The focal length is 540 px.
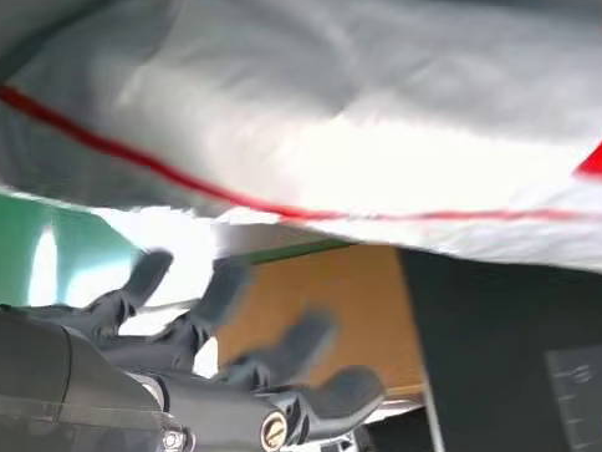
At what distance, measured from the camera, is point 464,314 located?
0.878ft

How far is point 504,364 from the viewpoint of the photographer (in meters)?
0.26

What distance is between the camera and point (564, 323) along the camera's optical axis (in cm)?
25.7

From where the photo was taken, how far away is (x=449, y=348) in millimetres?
264

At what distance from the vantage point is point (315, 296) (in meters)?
0.36

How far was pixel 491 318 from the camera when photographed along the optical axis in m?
0.26

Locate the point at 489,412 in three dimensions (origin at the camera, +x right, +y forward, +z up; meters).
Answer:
(0.084, 0.250, -0.084)

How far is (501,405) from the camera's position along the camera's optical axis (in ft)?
0.82

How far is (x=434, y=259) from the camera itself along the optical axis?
279 mm

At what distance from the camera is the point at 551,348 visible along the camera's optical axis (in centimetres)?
25.4
